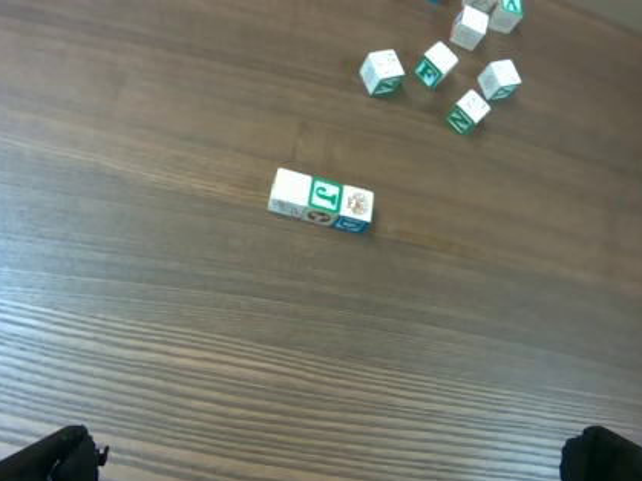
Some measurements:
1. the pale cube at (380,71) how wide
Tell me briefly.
Around 4.2 cm across.
